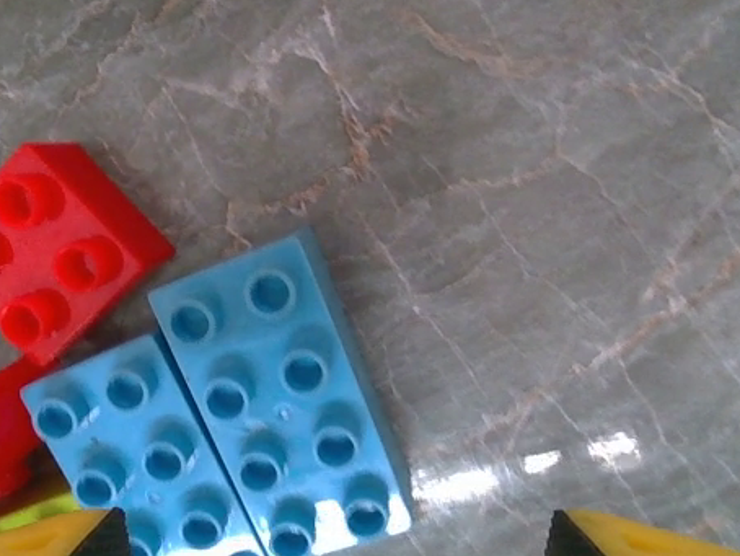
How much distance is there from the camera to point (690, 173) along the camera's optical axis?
13.1 centimetres

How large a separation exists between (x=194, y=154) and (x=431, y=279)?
56 millimetres

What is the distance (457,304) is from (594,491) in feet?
0.18

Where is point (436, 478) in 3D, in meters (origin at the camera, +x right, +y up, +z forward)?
(0.015, -0.046, 0.146)

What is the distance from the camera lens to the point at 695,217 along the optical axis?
0.13 m

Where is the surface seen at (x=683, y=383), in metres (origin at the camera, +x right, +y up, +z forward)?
(0.068, -0.023, 0.140)

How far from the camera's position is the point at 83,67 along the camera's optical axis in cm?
12.9

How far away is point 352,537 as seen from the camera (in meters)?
0.13

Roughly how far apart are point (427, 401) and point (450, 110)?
0.06m

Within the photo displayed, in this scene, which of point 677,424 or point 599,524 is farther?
point 677,424

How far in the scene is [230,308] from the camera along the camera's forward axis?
0.389 ft

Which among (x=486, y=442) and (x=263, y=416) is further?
(x=486, y=442)

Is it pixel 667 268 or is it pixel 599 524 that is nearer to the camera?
pixel 599 524

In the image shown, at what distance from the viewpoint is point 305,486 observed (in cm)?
12.6

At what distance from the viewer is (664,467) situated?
144mm

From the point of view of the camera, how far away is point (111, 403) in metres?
0.12

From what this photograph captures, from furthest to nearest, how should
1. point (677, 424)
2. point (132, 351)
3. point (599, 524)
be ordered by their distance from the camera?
point (677, 424), point (132, 351), point (599, 524)

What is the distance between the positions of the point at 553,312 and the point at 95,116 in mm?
105

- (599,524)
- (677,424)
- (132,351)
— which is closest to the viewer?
(599,524)

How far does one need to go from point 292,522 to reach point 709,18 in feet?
0.41

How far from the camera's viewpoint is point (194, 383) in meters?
0.12

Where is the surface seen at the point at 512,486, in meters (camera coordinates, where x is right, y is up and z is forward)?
(0.033, -0.048, 0.146)

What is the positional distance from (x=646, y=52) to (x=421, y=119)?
1.76 inches
